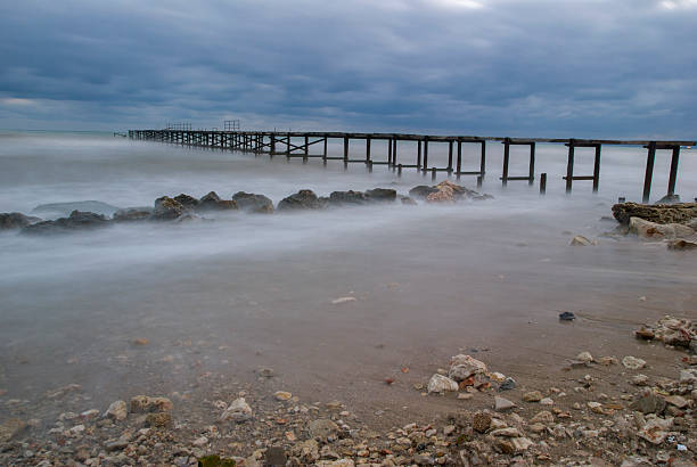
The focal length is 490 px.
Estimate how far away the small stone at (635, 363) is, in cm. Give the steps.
Edges: (621, 361), (646, 365)
Actual size ≈ 14.9 cm
Apparent size = √((646 − 621)² + (365 − 361)²) = 25 px
Depth = focal length × actual size ÷ apparent size = 490 × 14.9 ÷ 25 = 292.0 cm
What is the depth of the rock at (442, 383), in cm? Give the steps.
Edges: (426, 384), (458, 385)
Actual size ≈ 17.0 cm
Apparent size = √((458 − 426)² + (385 − 384)²) = 32 px
Depth = focal length × actual size ÷ apparent size = 490 × 17.0 ÷ 32 = 260.3 cm
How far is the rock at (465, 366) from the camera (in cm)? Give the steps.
Edges: (447, 369), (487, 369)
Actual size ≈ 22.3 cm
Apparent size = 487 − 447 = 40 px
Depth = focal length × actual size ÷ apparent size = 490 × 22.3 ÷ 40 = 273.2 cm
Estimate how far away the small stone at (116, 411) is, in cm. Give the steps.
Edges: (103, 413), (128, 413)
Actual size ≈ 12.1 cm
Apparent size = 128 − 103 = 25 px
Depth = focal length × actual size ÷ apparent size = 490 × 12.1 ÷ 25 = 237.2 cm
